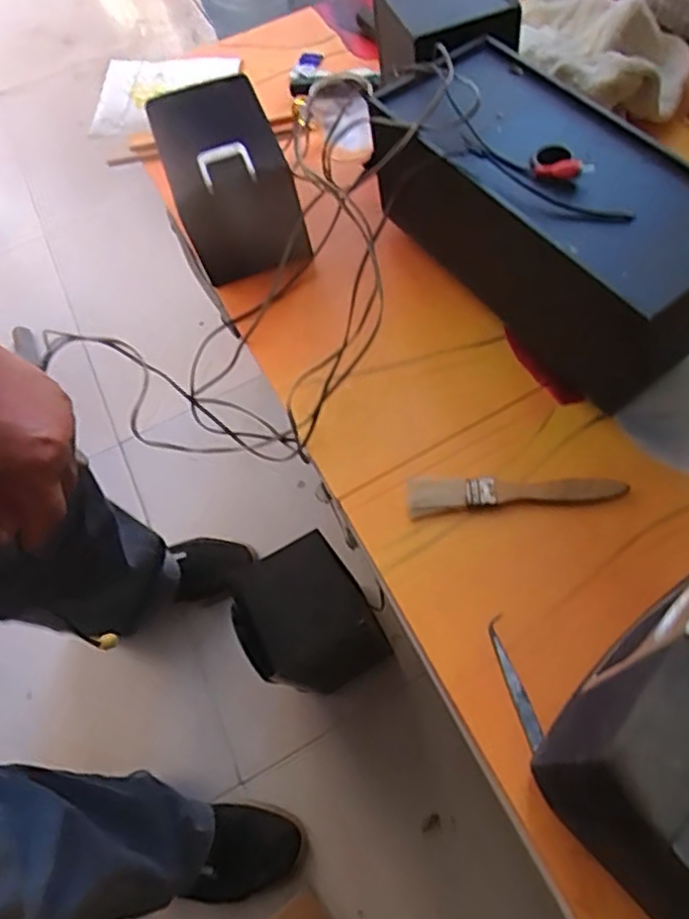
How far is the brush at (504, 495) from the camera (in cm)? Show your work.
Opposite edges: (406, 502), (625, 483)
True size across the view ~ 15.5 cm
Size in pixels = sqrt((625 - 406)**2 + (502 - 483)**2) = 220 px
Focal length ~ 630 px
Depth = focal length * true size / size in pixels = 630 * 15.5 / 220 = 44.4 cm
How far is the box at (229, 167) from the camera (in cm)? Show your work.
Opposite edges: (198, 83), (258, 274)
True size across the view ~ 17.5 cm
Size in pixels = sqrt((258 - 198)**2 + (274 - 83)**2) = 200 px
Depth = focal length * true size / size in pixels = 630 * 17.5 / 200 = 55.1 cm
